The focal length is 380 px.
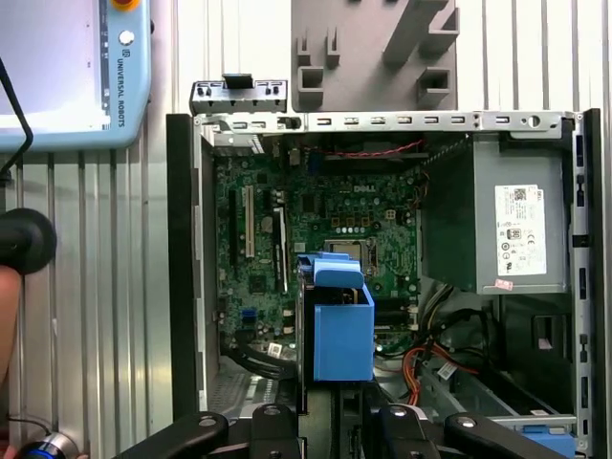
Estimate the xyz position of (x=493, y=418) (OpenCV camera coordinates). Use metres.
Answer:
(0.159, 0.156, 0.318)

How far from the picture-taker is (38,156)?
473 millimetres

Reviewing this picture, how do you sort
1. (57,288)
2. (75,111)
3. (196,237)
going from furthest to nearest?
(57,288) > (75,111) > (196,237)

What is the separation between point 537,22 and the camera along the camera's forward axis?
48.5 centimetres

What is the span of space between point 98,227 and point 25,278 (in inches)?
4.48

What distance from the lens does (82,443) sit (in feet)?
1.553

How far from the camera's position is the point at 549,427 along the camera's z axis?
1.047ft

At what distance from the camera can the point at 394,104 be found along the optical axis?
0.475 meters

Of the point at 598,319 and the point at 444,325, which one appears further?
the point at 444,325

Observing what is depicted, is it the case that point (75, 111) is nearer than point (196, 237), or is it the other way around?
point (196, 237)

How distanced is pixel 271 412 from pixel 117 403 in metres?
0.460

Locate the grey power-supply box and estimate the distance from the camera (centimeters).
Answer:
(492,215), 32.3 centimeters

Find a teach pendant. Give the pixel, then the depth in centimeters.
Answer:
(67, 77), 44.3 centimeters

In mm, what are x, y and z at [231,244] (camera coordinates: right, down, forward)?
(-90, 12, 455)

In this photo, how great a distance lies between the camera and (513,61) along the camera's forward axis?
19.08 inches

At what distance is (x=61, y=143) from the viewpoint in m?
0.442

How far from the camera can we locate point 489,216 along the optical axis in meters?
0.323

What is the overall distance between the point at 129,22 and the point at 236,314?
365 millimetres

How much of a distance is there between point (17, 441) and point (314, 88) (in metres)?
0.569
